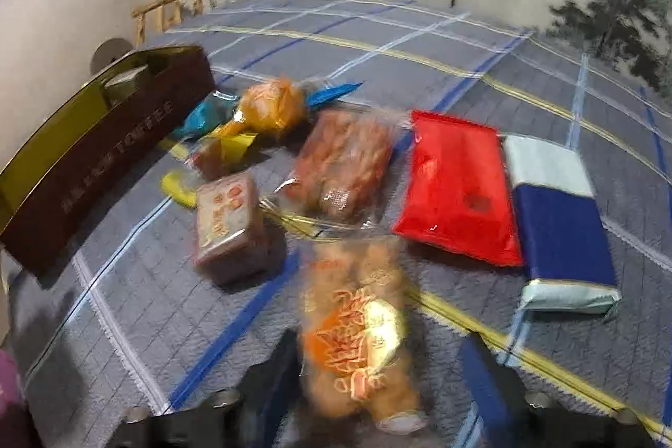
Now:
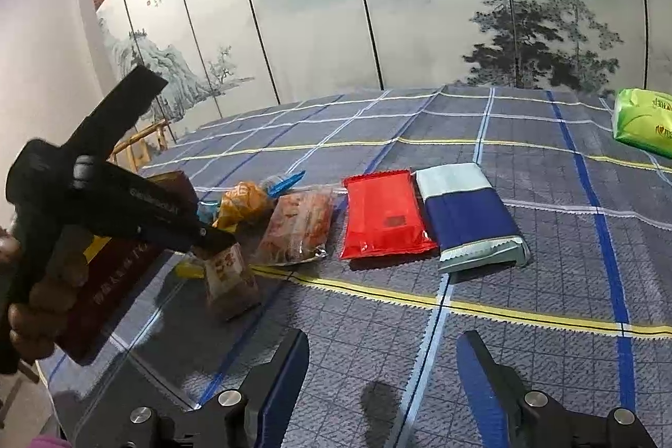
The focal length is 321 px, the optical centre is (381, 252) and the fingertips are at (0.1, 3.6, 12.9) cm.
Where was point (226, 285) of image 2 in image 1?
[222, 245]
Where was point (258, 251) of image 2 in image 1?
[280, 192]
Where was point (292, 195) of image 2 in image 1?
[339, 113]
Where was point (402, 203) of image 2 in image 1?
[486, 179]
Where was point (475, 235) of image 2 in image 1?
[572, 268]
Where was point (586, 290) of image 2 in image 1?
[650, 375]
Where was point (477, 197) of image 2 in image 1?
[579, 208]
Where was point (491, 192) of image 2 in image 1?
[593, 205]
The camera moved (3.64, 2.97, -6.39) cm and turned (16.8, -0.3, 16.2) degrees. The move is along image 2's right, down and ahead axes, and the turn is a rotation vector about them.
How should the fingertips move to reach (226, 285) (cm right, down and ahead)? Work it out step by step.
In image 1: (222, 245)
Lens distortion: large, but it mostly cancels out here
Corrected for the turn = (222, 245) rotated by (-16.8, 0.3, -16.2) degrees = (233, 388)
Disparity in y = 388 - 285 = 103 px
Pixels from centre = 388 - 252 = 136 px
Depth = (focal length × move down - pixels from centre × move ahead) / disparity = (321 × 2.97 - 136 × (-6.39)) / 103 = (953.37 - (-869.04)) / 103 = 1822.41 / 103 = 17.7 cm
Right of the camera ≈ -9.4 cm
Down from the camera ≈ 2.0 cm
Offset = (right, down, depth) - fingertips = (-9.4, 2.0, 17.7) - (0.1, 3.6, 12.9) = (-9.5, -1.6, 4.8) cm
Between the fingers? no
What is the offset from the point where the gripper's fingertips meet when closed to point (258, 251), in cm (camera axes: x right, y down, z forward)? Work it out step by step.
In image 1: (280, 192)
Lens distortion: small
Corrected for the turn = (280, 192) rotated by (-16.8, 0.3, -16.2) degrees = (282, 316)
Disparity in y = 316 - 251 = 65 px
Pixels from centre = 316 - 252 = 64 px
Depth = (focal length × move down - pixels from centre × move ahead) / disparity = (321 × 2.97 - 64 × (-6.39)) / 65 = (953.37 - (-408.96)) / 65 = 1362.33 / 65 = 21.0 cm
Right of the camera ≈ -8.5 cm
Down from the camera ≈ 0.0 cm
Offset = (right, down, depth) - fingertips = (-8.5, 0.0, 21.0) - (0.1, 3.6, 12.9) = (-8.6, -3.6, 8.1) cm
Between the fingers? no
